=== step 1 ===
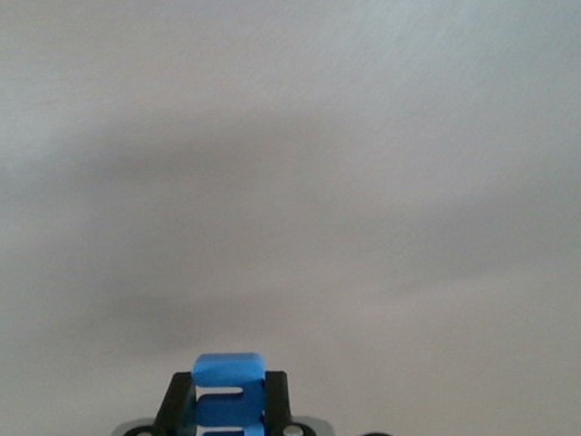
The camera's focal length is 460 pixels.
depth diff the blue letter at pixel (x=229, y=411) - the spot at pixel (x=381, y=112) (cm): -9.4
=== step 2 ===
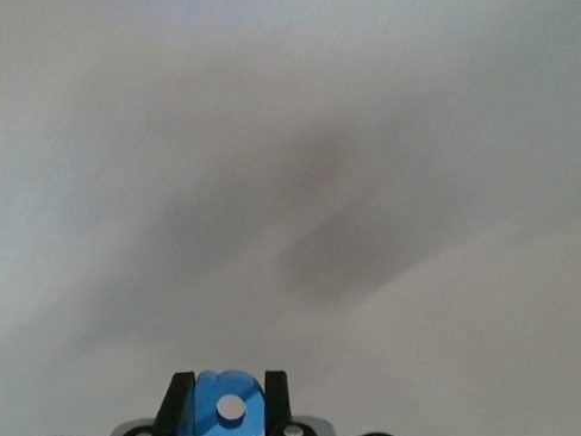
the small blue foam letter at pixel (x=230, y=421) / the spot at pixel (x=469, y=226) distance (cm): 12.2
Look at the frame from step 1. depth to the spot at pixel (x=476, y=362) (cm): 27.6
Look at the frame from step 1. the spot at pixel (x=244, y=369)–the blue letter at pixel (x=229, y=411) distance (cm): 1.4
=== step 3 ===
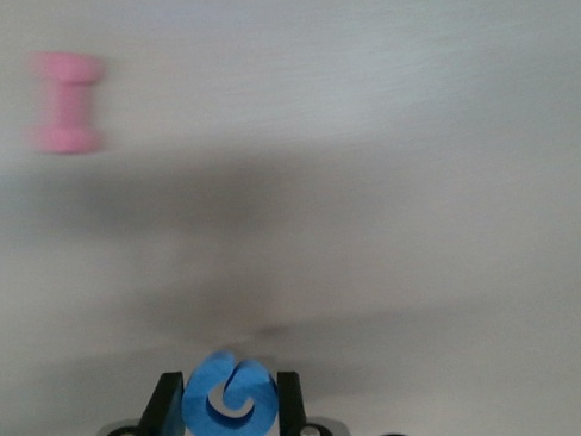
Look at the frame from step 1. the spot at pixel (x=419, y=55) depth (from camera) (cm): 22.9
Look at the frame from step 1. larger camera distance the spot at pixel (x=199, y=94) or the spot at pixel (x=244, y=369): spot at pixel (x=199, y=94)
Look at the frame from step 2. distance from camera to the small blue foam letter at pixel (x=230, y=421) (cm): 15.0
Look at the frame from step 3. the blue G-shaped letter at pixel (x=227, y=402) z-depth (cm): 15.0
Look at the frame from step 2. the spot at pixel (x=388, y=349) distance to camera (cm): 21.6
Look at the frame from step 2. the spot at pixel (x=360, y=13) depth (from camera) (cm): 16.5
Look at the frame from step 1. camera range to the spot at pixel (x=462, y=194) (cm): 24.8
